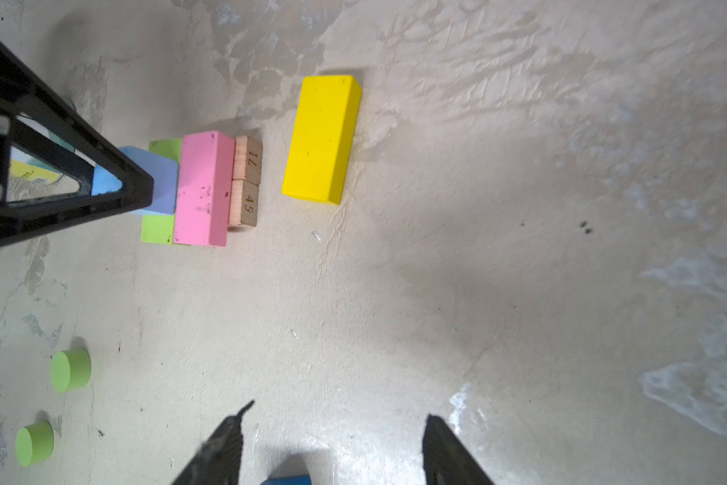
Question: If the lime cylinder @ <70, 369> were dragged vertically to the bottom of the photo, would the bottom-right quarter contain it?
Answer: no

Question: A person stands in front of the camera, facing it. Which of their hands, left or right, is farther from the light-blue cube @ <156, 165>?
Answer: left

